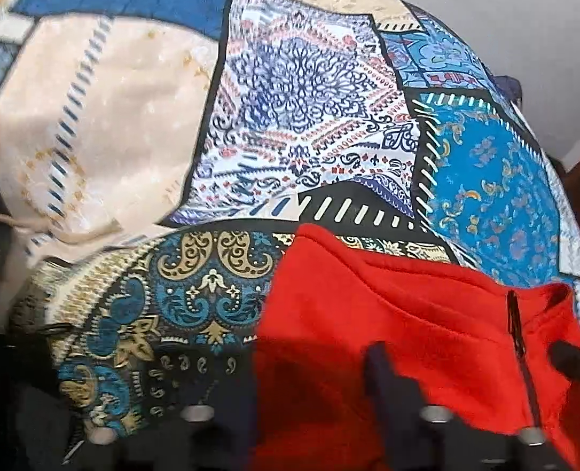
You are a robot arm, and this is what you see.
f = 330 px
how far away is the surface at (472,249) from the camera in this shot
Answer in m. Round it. 0.22 meters
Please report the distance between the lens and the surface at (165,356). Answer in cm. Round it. 12 centimeters
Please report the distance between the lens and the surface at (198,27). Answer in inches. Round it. 9 inches
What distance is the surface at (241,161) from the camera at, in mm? 225 millimeters
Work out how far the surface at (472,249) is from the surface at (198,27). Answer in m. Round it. 0.29 meters
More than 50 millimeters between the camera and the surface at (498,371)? yes
